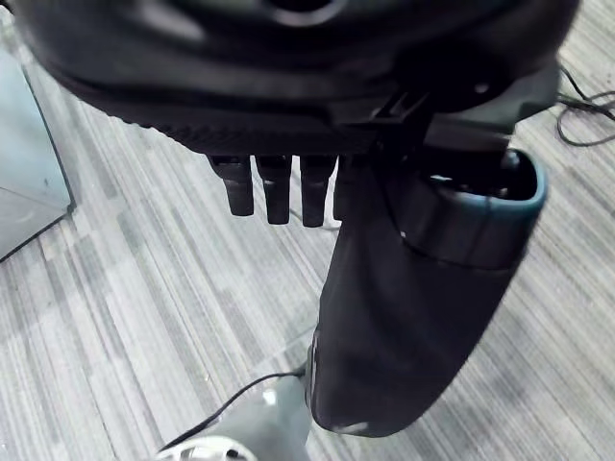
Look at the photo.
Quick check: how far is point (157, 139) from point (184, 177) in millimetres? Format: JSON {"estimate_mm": 157}
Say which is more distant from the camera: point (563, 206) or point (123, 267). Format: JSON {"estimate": "point (123, 267)"}
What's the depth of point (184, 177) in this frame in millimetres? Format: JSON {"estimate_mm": 765}
